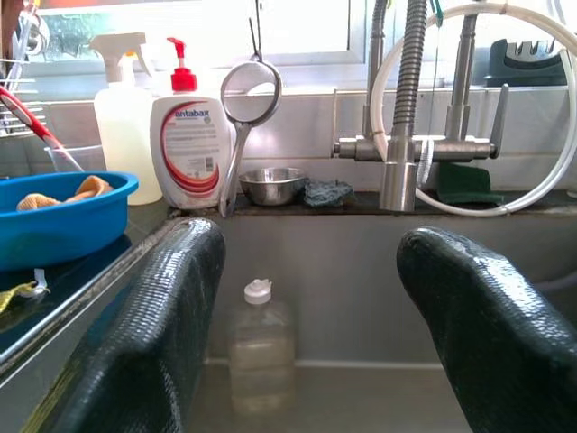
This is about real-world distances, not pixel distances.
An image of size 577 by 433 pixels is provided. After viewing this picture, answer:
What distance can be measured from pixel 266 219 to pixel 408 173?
222mm

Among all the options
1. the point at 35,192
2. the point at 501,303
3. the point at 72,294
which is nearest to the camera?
the point at 501,303

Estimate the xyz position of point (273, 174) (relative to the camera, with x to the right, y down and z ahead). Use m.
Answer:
(-0.023, -0.051, 0.460)

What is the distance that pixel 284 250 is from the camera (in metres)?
0.44

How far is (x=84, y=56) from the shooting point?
0.53 m

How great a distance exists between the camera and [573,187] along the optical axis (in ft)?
1.42

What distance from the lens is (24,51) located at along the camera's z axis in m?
0.42

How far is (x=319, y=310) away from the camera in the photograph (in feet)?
1.53

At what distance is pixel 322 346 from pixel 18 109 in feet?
1.50

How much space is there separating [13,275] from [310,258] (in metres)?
0.29

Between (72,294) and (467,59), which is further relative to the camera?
(467,59)

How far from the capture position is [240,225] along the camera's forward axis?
0.43 m

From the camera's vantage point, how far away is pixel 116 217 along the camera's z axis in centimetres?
31.6

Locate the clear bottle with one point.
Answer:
(259, 356)

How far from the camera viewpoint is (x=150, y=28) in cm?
45.4

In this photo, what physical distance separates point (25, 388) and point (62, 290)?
7.5 cm

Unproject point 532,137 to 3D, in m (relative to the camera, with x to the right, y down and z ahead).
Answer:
(0.294, -0.094, 0.436)

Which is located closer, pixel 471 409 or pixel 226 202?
pixel 471 409
